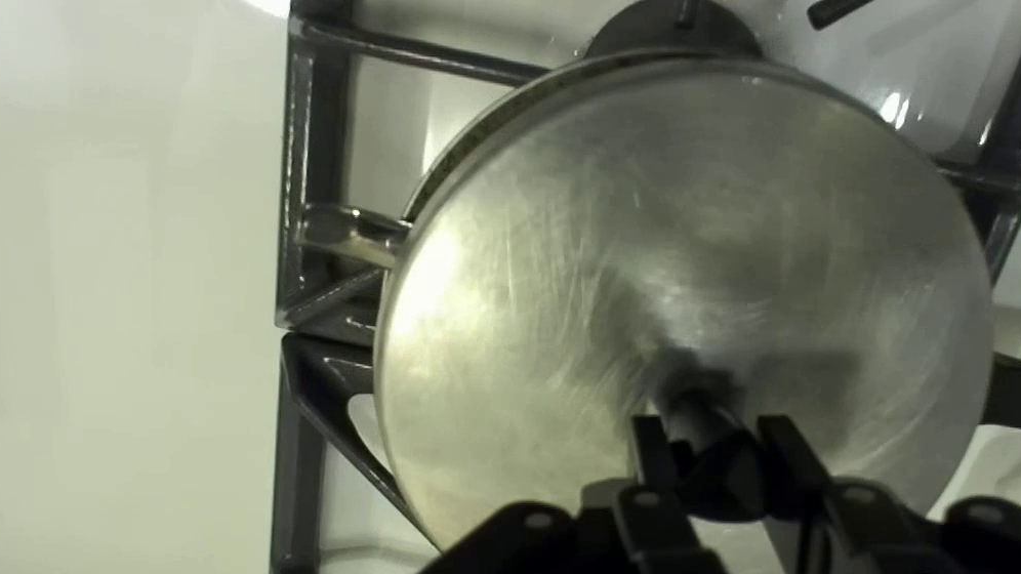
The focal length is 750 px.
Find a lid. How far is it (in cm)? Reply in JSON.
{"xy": [683, 277], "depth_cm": 17.1}
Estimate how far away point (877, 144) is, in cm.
16.5
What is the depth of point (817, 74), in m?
0.264
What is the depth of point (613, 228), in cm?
16.7
